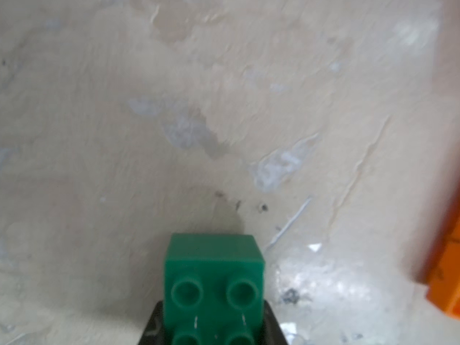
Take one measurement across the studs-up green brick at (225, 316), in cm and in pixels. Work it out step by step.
Actual size ~ 3.2 cm
Opposite edges: (163, 315), (262, 317)
Size in pixels = sqrt((262 - 163)**2 + (317 - 315)**2) = 99 px
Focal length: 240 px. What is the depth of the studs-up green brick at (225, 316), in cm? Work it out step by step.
Depth = focal length * actual size / size in pixels = 240 * 3.2 / 99 = 7.8 cm
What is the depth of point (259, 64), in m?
0.089
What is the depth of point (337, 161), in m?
0.094
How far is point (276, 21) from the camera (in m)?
0.087
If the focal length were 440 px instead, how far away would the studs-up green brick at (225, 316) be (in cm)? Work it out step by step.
Depth = focal length * actual size / size in pixels = 440 * 3.2 / 99 = 14.2 cm
